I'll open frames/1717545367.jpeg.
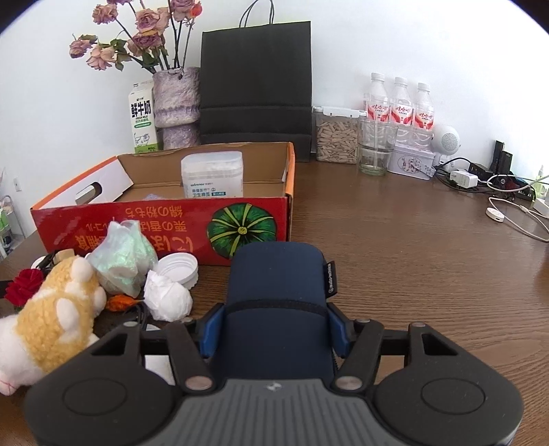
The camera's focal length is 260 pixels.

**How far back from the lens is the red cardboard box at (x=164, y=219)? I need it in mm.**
205

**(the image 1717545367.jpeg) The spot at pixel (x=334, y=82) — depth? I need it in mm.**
519

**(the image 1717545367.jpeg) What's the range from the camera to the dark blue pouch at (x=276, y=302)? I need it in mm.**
110

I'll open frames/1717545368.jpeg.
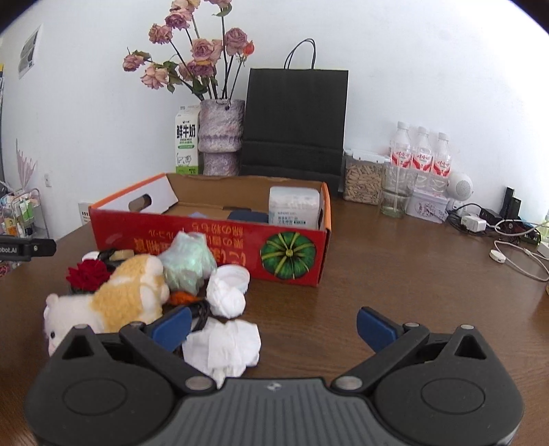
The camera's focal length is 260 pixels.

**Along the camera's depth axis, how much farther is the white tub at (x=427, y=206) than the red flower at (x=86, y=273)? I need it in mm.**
312

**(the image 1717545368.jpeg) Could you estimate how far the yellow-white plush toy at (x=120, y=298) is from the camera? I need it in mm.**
160

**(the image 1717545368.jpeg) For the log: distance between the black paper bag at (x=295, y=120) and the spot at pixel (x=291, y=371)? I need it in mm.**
550

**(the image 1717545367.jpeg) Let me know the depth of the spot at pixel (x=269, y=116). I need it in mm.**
498

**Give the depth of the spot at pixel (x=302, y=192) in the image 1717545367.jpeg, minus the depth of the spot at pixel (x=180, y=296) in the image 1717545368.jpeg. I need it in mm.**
153

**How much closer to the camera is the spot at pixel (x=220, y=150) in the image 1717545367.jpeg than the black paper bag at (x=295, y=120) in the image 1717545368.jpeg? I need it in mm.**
174

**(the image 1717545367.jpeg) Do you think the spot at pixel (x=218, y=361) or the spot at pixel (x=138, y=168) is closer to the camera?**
spot at pixel (x=218, y=361)

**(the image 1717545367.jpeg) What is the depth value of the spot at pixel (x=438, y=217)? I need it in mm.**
326

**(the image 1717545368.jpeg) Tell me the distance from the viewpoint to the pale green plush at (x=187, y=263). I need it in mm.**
228

